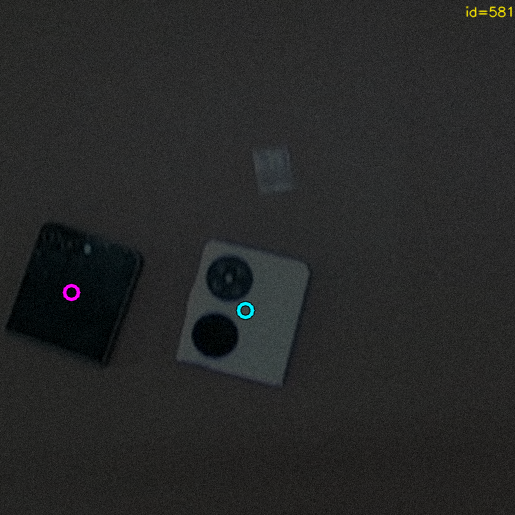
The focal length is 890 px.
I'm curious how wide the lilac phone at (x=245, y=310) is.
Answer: I'd say 76mm.
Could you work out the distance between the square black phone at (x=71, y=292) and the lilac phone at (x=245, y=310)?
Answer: ~118mm
